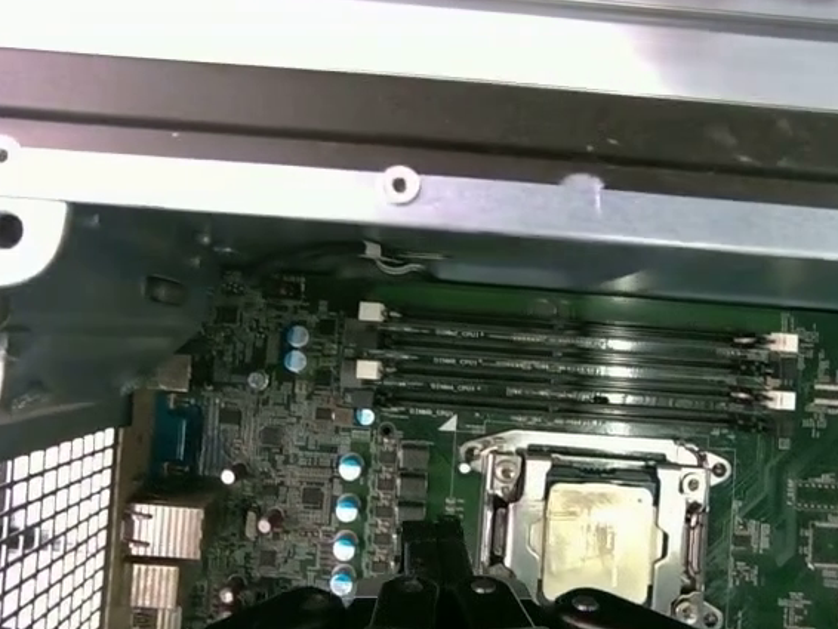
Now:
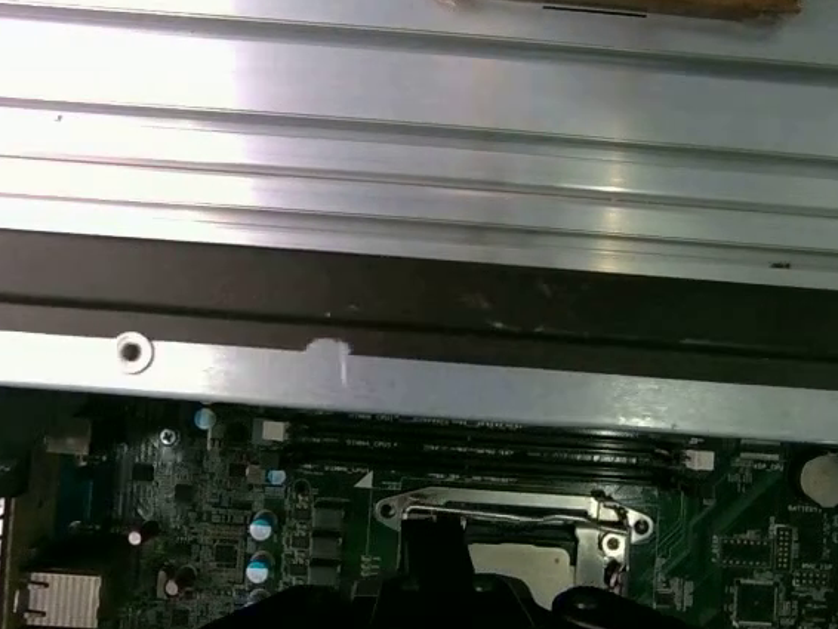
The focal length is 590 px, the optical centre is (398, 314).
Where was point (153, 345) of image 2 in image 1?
[420, 178]
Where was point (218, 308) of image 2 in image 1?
[483, 143]
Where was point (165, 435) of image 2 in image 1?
[252, 379]
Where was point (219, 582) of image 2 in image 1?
[306, 523]
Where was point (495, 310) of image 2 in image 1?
[740, 145]
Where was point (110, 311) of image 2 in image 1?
[377, 145]
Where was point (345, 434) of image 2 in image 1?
[430, 377]
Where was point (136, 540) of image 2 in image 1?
[229, 479]
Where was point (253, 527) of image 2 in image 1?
[343, 467]
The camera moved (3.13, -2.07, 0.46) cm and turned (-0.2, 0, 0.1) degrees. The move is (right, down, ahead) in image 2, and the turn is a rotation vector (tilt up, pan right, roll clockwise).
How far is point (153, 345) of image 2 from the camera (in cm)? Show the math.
Match in image 1: (420, 178)
Lens distortion: small
Corrected for the turn = (420, 178) rotated by (0.2, 0, -0.1) degrees = (420, 176)
Disparity in x = 420 - 153 = 267 px
Pixels from centre = 420 - 398 = 22 px
Depth = (focal length * move right - pixels from centre * move ahead) / disparity = (590 * 3.13 - 22 * 0.46) / 267 = (1846.7 - 10.12) / 267 = 1836.58 / 267 = 6.9 cm
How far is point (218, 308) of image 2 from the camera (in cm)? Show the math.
Match in image 1: (483, 143)
Lens distortion: small
Corrected for the turn = (483, 143) rotated by (0.2, 0, -0.1) degrees = (483, 141)
Disparity in x = 483 - 218 = 265 px
Pixels from centre = 483 - 398 = 85 px
Depth = (focal length * move right - pixels from centre * move ahead) / disparity = (590 * 3.13 - 85 * 0.46) / 265 = (1846.7 - 39.1) / 265 = 1807.6 / 265 = 6.8 cm
